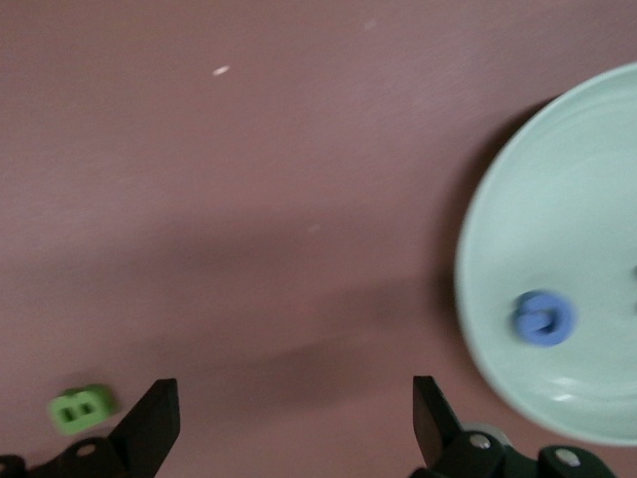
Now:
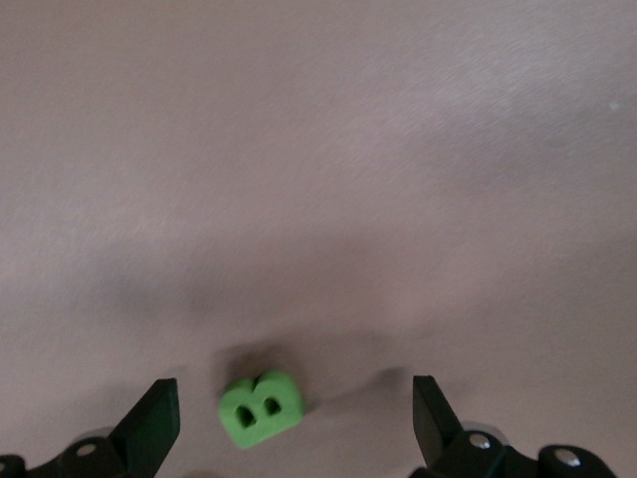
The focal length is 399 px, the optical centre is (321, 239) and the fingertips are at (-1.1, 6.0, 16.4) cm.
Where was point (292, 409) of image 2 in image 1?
[101, 411]
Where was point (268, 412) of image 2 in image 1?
[85, 412]
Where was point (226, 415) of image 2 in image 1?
[55, 413]
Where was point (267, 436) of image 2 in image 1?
[85, 427]
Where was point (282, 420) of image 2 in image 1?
[94, 418]
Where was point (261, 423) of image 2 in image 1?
[80, 419]
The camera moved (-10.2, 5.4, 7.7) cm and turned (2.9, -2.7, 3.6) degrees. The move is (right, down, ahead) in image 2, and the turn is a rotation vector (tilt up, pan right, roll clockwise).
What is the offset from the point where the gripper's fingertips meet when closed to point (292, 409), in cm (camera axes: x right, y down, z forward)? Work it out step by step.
Same point in image 1: (101, 411)
Lens distortion: small
With the camera's turn undone = (101, 411) rotated by (-2.9, 2.7, -3.6) degrees = (132, 444)
Shift in x = 132 - 292 = -160 px
Pixels from centre = 132 - 321 = -189 px
Depth = (focal length * move right - pixels from centre * move ahead) / shift = (399 * (-10.2) - (-189) * 7.7) / (-160) = (-4069.8 - (-1455.3)) / (-160) = -2614.5 / (-160) = 16.3 cm
Right of the camera = (x - centre x) * depth / focal length = (292 - 321) * 16.3 / 399 = -1.2 cm
Down from the camera = (y - centre y) * depth / focal length = (409 - 239) * 16.3 / 399 = 6.9 cm
Offset = (right, down, depth) - fingertips = (-1.2, 6.9, 16.3) - (-1.1, 6.0, 16.4) = (-0.1, 0.9, -0.1) cm
Between the fingers? maybe
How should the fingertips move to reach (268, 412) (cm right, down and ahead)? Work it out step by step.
Same point in image 1: (85, 412)
Lens distortion: small
With the camera's turn undone = (85, 412) rotated by (-2.9, 2.7, -3.6) degrees = (116, 446)
Shift in x = 116 - 268 = -152 px
Pixels from centre = 116 - 321 = -205 px
Depth = (focal length * move right - pixels from centre * move ahead) / shift = (399 * (-10.2) - (-205) * 7.7) / (-152) = (-4069.8 - (-1578.5)) / (-152) = -2491.3 / (-152) = 16.4 cm
Right of the camera = (x - centre x) * depth / focal length = (268 - 321) * 16.4 / 399 = -2.2 cm
Down from the camera = (y - centre y) * depth / focal length = (412 - 239) * 16.4 / 399 = 7.1 cm
Offset = (right, down, depth) - fingertips = (-2.2, 7.1, 16.4) - (-1.1, 6.0, 16.4) = (-1.1, 1.1, 0.0) cm
Between the fingers? maybe
